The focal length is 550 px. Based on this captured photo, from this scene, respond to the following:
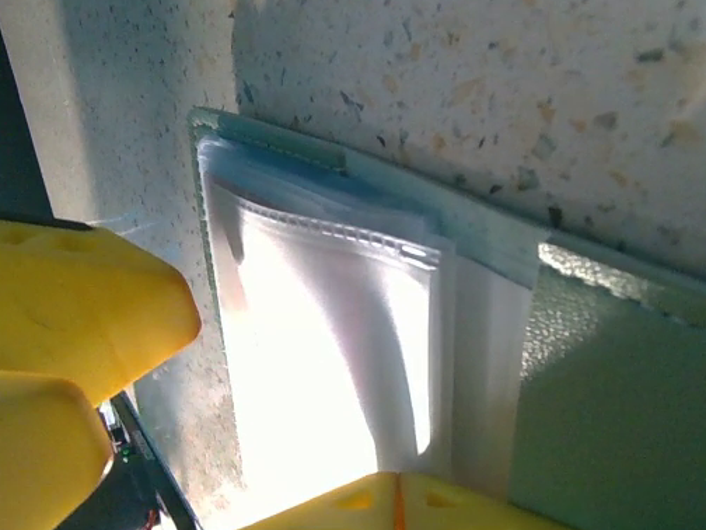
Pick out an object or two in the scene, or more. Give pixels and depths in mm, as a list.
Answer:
- matte grey-green panel [668, 445]: 52 mm

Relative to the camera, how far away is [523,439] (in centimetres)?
6.8

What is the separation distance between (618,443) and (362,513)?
0.035 metres

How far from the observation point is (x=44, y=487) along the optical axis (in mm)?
69

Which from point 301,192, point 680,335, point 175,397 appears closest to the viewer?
point 680,335

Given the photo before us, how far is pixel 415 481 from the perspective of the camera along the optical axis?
0.268 ft

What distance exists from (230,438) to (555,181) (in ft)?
0.596

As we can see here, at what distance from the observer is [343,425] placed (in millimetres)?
104

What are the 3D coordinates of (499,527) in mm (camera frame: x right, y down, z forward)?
(19, 34, 67)

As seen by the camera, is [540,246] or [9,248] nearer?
[540,246]

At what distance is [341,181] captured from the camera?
9.2 centimetres

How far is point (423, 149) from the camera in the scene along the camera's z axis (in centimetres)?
7.9

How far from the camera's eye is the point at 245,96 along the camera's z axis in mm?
124

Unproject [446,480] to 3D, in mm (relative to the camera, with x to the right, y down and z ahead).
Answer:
(15, 34, 85)

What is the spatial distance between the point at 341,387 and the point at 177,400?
0.205m

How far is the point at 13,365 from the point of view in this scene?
0.394ft

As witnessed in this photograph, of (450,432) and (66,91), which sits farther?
(66,91)

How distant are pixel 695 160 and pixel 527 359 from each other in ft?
0.094
